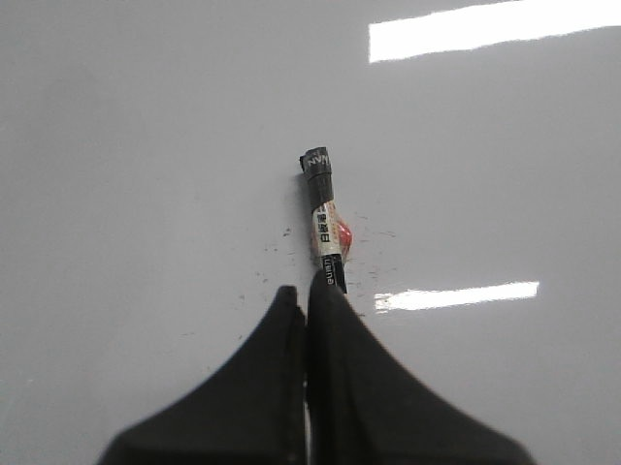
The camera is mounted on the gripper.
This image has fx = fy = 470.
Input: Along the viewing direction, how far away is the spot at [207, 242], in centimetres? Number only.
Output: 36.5
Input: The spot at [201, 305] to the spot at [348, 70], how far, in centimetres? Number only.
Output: 22.1
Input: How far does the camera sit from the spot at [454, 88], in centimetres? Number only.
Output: 38.2
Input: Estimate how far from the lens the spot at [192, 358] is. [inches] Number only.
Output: 13.5
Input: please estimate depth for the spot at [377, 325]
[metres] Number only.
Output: 0.340
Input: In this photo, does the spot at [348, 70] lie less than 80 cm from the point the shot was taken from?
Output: yep
